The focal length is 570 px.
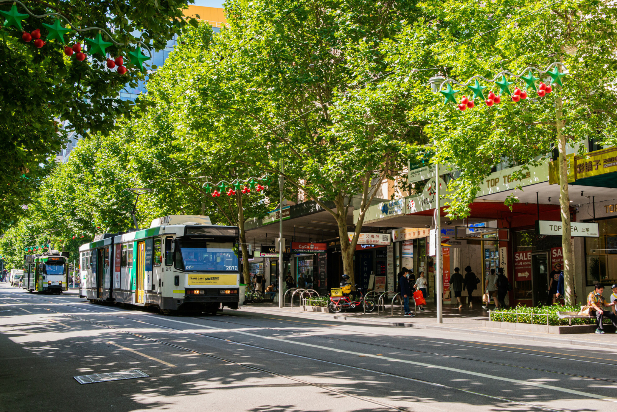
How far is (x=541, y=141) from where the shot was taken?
15523mm

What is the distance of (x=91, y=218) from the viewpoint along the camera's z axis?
5128cm

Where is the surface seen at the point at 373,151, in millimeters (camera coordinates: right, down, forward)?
(2330, -1956, 20453)

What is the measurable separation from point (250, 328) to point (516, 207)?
481 inches

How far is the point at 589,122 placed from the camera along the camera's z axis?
14.6 metres

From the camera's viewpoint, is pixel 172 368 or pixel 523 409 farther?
pixel 172 368

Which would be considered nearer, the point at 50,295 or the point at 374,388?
the point at 374,388

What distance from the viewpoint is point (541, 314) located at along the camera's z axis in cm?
1531

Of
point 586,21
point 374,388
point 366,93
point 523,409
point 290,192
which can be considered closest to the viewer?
point 523,409

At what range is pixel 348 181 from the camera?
67.9ft

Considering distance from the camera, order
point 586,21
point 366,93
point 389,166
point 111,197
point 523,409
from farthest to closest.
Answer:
point 111,197 > point 389,166 > point 366,93 > point 586,21 > point 523,409

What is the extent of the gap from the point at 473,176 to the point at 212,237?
10078 millimetres

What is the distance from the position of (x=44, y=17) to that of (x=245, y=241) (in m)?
32.6

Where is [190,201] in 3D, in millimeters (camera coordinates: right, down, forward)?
(-7257, -264, 35219)

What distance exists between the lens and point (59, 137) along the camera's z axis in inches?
635

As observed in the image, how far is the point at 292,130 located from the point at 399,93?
652 cm

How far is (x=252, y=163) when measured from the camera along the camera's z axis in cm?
2784

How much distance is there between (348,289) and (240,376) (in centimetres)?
1509

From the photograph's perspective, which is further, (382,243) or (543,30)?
(382,243)

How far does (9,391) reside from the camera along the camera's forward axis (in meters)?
8.14

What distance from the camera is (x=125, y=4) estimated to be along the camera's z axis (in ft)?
33.3

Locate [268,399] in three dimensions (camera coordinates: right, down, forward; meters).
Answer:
(-0.49, 2.40, 7.09)

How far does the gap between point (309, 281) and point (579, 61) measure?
2812 centimetres
